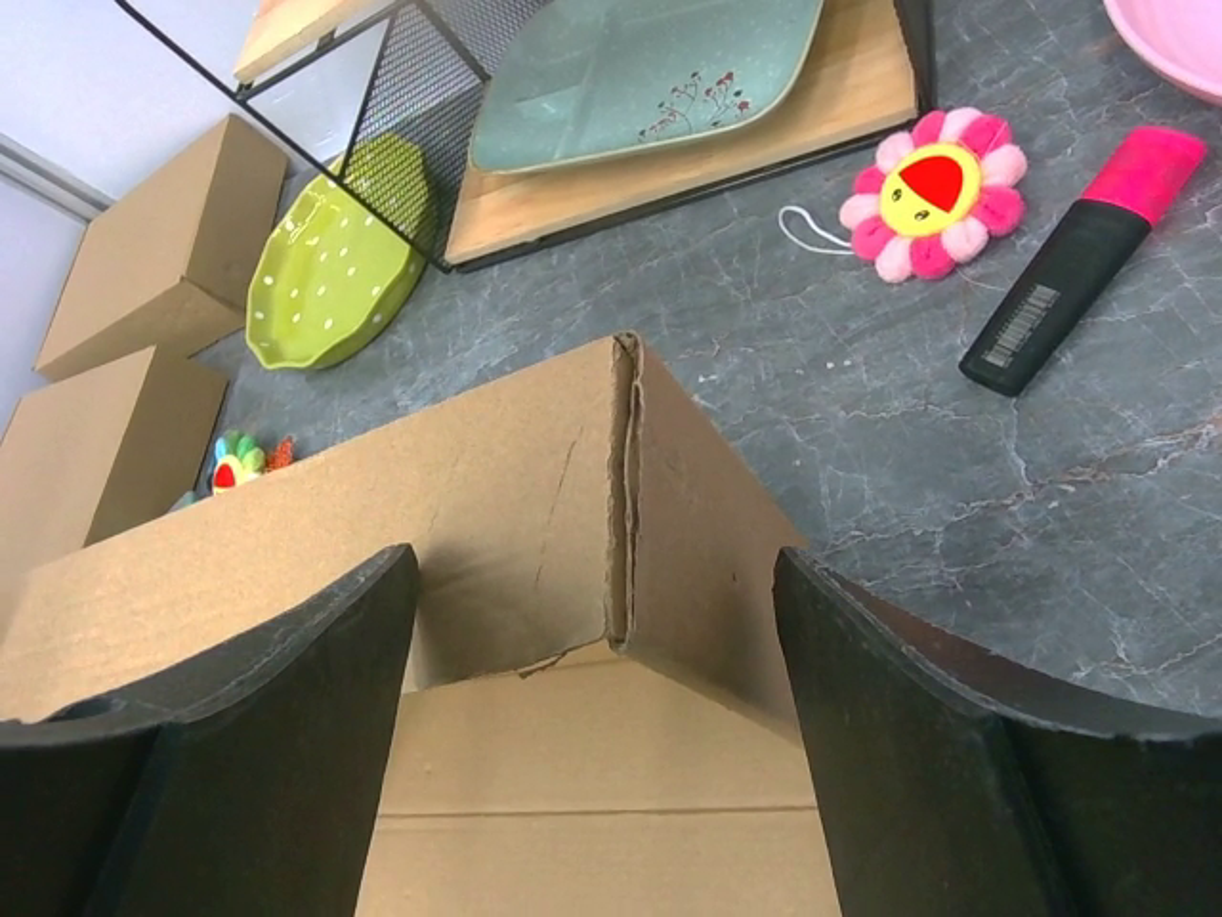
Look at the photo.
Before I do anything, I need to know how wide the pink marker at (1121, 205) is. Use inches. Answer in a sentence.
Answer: In reality, the pink marker at (1121, 205) is 1 in wide.
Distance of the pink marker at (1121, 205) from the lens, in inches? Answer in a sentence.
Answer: Seen from the camera, the pink marker at (1121, 205) lies at a depth of 10 in.
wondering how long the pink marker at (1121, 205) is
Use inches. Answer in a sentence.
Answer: The overall length of the pink marker at (1121, 205) works out to 4 in.
